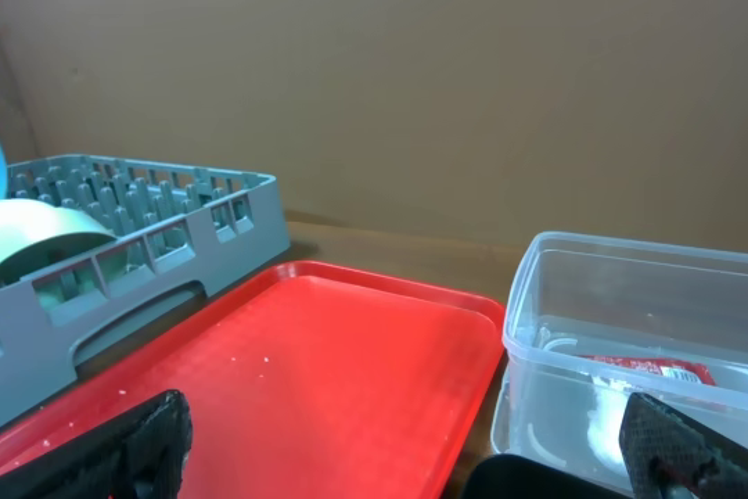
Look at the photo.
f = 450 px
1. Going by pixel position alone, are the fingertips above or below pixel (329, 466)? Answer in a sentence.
The fingertips appear above pixel (329, 466) in the photo.
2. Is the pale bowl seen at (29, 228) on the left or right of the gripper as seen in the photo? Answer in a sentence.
From the hand's current position, the pale bowl seen at (29, 228) is to the left.
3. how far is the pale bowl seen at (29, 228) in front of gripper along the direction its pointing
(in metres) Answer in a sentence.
The forward distance from the fingertips along the tool axis to the pale bowl seen at (29, 228) is 0.273 meters.
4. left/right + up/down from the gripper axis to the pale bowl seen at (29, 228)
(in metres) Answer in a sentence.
The alignment correction needed for the pale bowl seen at (29, 228) in the tool frame is 0.318 meters to the left and 0.069 meters down.
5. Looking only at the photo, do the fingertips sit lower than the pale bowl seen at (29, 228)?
Yes.
